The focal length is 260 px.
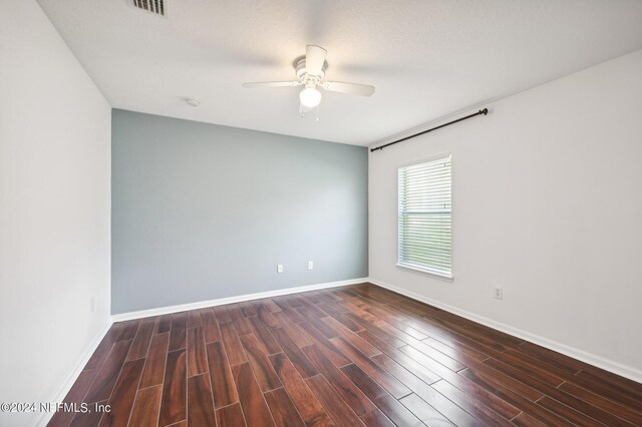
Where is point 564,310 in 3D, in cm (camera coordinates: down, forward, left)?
(84, 222, -210)

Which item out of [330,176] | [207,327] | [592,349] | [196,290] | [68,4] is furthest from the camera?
[330,176]

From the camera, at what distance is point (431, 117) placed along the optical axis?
319cm

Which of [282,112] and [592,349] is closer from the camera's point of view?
[592,349]

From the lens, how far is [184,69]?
213 cm

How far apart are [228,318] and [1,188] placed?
7.43 ft

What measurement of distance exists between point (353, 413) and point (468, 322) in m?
1.96

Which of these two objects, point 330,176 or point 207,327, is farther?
point 330,176

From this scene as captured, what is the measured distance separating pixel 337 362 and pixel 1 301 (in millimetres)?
2000

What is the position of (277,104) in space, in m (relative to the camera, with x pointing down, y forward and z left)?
(-1.18, 2.79, 0.47)

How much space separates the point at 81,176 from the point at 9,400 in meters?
1.52

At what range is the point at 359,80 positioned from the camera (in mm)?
2299

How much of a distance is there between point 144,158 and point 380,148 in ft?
11.0

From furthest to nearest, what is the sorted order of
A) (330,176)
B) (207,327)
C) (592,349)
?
(330,176) > (207,327) > (592,349)

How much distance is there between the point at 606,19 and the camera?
5.15 feet

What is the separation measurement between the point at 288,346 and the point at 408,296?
2.10m

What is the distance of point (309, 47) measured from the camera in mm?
1639

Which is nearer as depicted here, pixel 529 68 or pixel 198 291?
pixel 529 68

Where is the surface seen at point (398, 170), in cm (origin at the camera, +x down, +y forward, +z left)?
(-66, 396, -120)

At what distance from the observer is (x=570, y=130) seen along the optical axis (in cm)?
219

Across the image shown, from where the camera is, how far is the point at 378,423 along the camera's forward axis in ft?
4.82

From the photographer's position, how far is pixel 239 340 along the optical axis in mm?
2453

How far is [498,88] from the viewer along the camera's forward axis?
8.00ft
